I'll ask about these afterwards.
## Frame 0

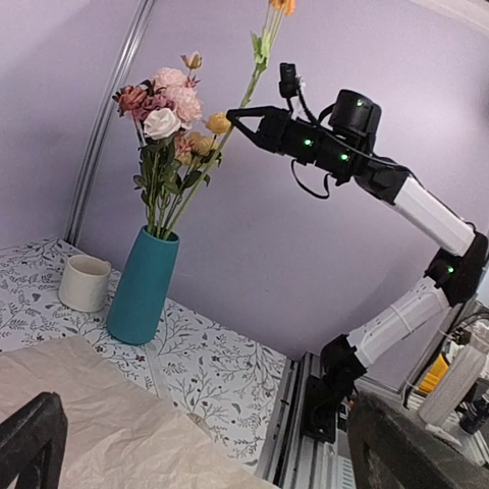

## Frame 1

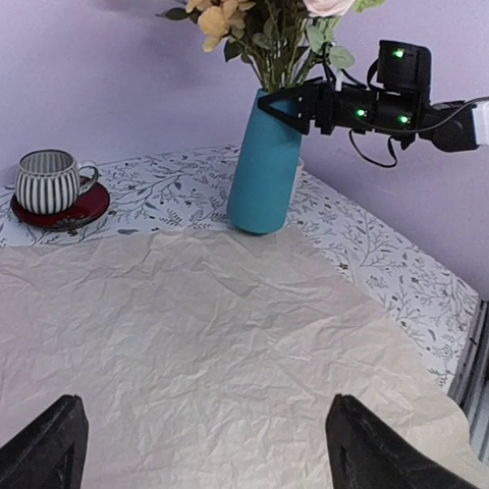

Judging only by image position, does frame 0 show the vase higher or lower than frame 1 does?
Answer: Lower
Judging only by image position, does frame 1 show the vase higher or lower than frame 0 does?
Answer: Higher
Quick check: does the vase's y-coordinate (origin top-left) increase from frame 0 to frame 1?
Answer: No
